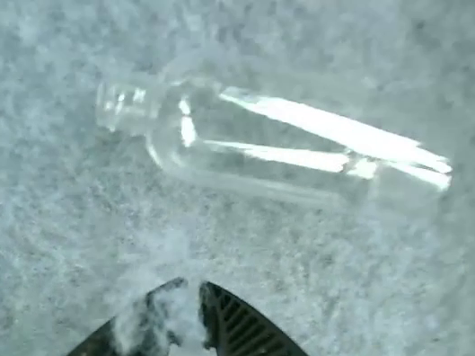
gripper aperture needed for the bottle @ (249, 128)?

4.7 centimeters.

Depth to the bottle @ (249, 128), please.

15.6 centimeters.

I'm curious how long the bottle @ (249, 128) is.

14.5 centimeters.

